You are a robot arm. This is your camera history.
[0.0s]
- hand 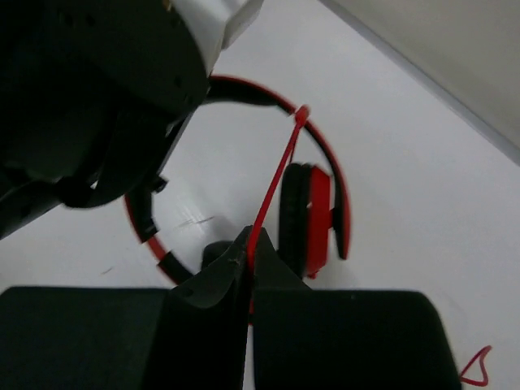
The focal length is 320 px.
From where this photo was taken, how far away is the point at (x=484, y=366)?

Looks like 33.9cm.

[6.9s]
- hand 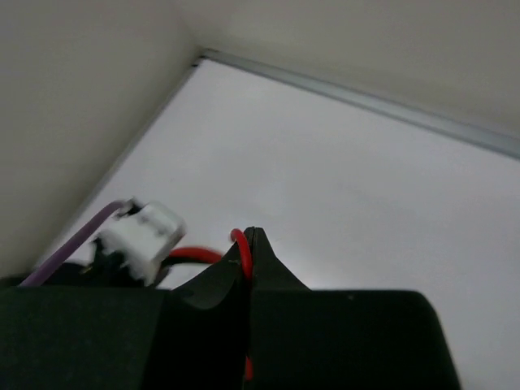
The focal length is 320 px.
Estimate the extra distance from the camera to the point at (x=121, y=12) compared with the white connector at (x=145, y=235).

Roughly 34.8cm.

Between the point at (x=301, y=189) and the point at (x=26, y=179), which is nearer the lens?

The point at (x=301, y=189) sits closer.

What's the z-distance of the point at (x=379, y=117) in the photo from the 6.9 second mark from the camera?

Estimated at 53.8cm.

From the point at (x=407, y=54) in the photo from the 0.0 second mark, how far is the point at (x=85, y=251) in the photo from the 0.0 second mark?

It comes to 57.5cm.

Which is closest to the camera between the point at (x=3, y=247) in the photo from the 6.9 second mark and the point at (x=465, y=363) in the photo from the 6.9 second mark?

The point at (x=465, y=363) in the photo from the 6.9 second mark, by the look of it.

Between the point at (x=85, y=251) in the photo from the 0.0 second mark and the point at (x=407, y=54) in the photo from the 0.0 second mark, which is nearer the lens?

That's the point at (x=85, y=251) in the photo from the 0.0 second mark.

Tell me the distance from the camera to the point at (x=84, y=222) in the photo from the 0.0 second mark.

40.9cm, roughly.

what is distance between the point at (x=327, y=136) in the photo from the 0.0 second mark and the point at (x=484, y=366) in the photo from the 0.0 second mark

roughly 33.0cm

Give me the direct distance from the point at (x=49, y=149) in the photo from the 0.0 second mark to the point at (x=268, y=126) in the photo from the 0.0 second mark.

Roughly 38.3cm.

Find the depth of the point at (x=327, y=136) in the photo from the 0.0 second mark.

Around 46.3cm.

